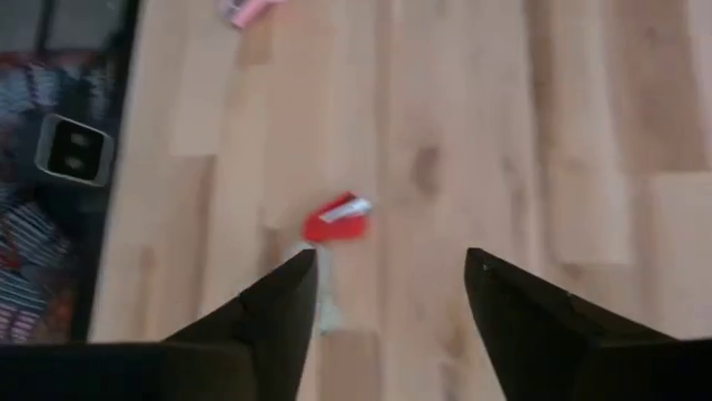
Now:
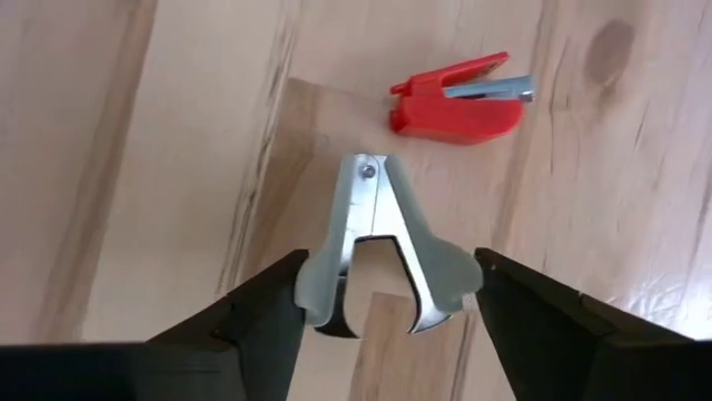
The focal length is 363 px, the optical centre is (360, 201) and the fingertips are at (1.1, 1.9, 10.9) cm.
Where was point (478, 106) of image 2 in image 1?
[344, 222]
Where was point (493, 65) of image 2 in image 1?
[345, 199]
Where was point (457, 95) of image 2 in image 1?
[332, 219]
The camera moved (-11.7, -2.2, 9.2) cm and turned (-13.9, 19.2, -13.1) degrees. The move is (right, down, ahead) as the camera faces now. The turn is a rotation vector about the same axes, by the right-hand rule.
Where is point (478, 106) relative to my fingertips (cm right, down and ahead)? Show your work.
In image 1: (344, 222)
Lens distortion: small
With the camera's turn undone = (344, 222) rotated by (13.9, -19.2, 13.1) degrees = (220, 112)
Parallax in x = 220 - 478 = -258 px
Pixels from centre = 220 - 360 = -140 px
Depth = (focal length * move right - pixels from centre * move ahead) / parallax = (363 * (-11.7) - (-140) * 9.2) / (-258) = (-4247.1 - (-1288)) / (-258) = -2959.1 / (-258) = 11.5 cm
Right of the camera = (x - centre x) * depth / focal length = (478 - 360) * 11.5 / 363 = 3.7 cm
Down from the camera = (y - centre y) * depth / focal length = (106 - 201) * 11.5 / 363 = -3.0 cm
From the fingertips = (right, down, depth) - fingertips = (3.7, -3.0, 11.5) - (1.1, 1.9, 10.9) = (2.6, -4.9, 0.6) cm
Between the fingers? no
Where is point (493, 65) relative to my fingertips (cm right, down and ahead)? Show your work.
In image 1: (345, 199)
Lens distortion: small
With the camera's turn undone = (345, 199) rotated by (13.9, -19.2, 13.1) degrees = (226, 87)
Parallax in x = 226 - 493 = -267 px
Pixels from centre = 226 - 360 = -134 px
Depth = (focal length * move right - pixels from centre * move ahead) / parallax = (363 * (-11.7) - (-134) * 9.2) / (-267) = (-4247.1 - (-1232.8)) / (-267) = -3014.3 / (-267) = 11.3 cm
Right of the camera = (x - centre x) * depth / focal length = (493 - 360) * 11.3 / 363 = 4.1 cm
Down from the camera = (y - centre y) * depth / focal length = (65 - 201) * 11.3 / 363 = -4.2 cm
From the fingertips = (right, down, depth) - fingertips = (4.1, -4.2, 11.3) - (1.1, 1.9, 10.9) = (3.0, -6.1, 0.4) cm
Between the fingers? no
